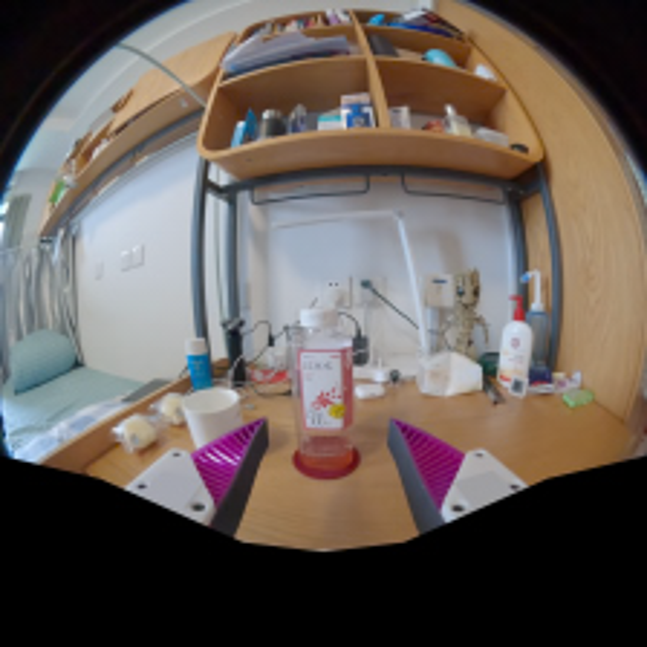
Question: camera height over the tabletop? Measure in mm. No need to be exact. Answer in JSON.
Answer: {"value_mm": 218}

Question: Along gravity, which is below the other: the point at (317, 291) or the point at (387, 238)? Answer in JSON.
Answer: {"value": "point at (317, 291)"}

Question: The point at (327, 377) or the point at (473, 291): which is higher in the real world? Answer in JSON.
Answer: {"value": "point at (473, 291)"}

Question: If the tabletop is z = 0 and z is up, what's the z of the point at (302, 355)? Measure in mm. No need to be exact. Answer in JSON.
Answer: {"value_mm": 149}

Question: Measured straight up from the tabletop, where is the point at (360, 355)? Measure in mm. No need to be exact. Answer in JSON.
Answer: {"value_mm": 47}

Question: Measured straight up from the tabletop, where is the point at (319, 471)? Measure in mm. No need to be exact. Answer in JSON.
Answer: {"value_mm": 0}

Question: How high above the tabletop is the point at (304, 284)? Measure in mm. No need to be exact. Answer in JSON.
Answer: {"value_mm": 217}

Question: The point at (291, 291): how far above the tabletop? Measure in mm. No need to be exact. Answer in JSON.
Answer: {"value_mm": 198}

